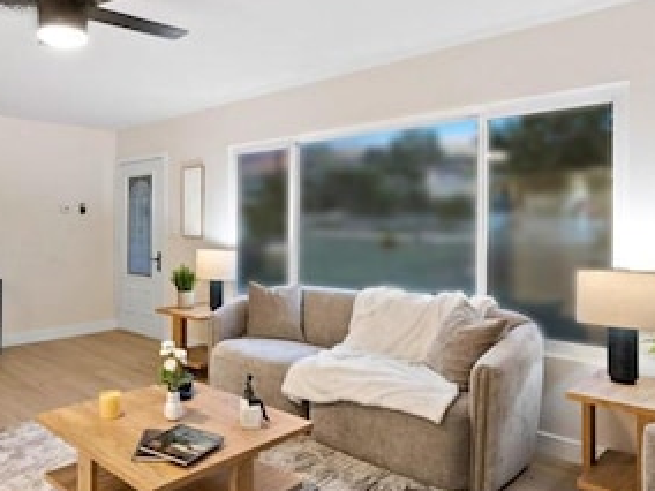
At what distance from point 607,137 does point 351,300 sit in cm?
178

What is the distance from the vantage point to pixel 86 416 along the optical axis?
7.20 ft

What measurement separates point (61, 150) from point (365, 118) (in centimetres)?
354

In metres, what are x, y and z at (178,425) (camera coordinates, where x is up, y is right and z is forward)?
(-0.78, -0.67, 2.19)

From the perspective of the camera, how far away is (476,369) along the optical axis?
282 cm

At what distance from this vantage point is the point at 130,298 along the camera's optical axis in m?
5.89

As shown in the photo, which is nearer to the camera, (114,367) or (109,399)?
(109,399)

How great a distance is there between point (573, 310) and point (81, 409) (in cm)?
283

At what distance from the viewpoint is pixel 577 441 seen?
11.1 feet

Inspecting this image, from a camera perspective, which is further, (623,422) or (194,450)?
(623,422)

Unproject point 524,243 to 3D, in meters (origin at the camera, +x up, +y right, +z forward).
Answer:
(0.02, 1.15, 3.73)

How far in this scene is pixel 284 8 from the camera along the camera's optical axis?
286cm

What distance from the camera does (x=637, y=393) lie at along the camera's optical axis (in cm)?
283

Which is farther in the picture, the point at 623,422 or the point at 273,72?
the point at 273,72

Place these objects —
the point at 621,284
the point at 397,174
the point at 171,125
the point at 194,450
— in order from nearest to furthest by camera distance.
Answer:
1. the point at 194,450
2. the point at 621,284
3. the point at 397,174
4. the point at 171,125

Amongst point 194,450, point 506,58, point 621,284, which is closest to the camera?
point 194,450

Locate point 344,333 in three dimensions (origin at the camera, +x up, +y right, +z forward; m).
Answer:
(-0.63, 0.05, 3.90)

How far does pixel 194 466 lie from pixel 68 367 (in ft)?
10.2

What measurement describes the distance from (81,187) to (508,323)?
470 centimetres

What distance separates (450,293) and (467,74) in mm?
1414

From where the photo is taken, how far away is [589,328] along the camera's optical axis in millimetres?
3509

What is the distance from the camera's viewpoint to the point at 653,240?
3.20 metres

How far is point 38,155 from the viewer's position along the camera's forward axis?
5235 mm
